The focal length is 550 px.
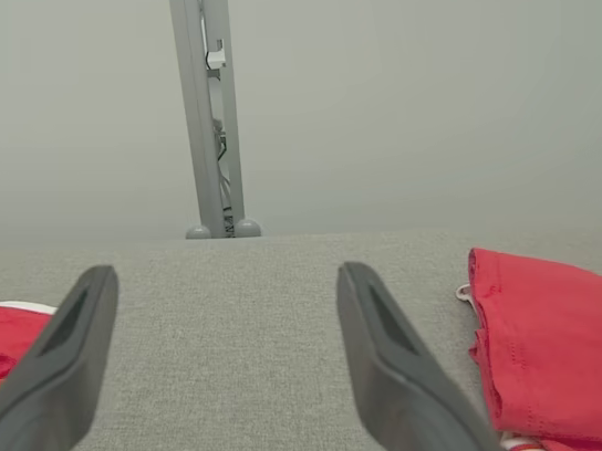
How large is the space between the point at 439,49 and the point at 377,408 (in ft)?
2.33

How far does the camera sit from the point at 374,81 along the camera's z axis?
745mm

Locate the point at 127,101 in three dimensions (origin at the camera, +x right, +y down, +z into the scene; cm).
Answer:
(-23.9, -17.3, 73.0)

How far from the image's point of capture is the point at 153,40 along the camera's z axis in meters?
0.70

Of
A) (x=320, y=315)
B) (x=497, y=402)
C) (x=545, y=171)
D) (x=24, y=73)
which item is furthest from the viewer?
(x=545, y=171)

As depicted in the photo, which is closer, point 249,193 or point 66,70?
point 66,70

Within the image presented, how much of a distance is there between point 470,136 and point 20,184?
0.64 meters

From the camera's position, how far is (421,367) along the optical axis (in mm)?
86

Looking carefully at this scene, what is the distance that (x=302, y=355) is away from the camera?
1.142ft

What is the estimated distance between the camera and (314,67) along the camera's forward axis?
2.412 feet

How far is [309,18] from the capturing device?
28.00 inches

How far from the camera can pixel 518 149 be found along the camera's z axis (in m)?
0.79

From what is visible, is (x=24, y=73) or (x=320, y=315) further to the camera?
(x=24, y=73)

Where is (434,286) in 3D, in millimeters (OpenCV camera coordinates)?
(97, 45, 422)

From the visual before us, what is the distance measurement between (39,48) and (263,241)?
441mm

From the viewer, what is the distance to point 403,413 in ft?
0.27

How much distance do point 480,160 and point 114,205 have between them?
523 millimetres

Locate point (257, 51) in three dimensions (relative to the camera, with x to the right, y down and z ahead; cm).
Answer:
(-5.9, -23.1, 72.4)

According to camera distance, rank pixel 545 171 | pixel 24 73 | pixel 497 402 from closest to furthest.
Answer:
pixel 497 402 → pixel 24 73 → pixel 545 171

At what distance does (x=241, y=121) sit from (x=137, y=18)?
0.629 feet

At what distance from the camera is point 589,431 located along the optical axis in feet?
0.91

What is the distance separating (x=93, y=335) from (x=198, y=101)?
26.97 inches

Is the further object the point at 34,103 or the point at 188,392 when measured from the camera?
the point at 34,103
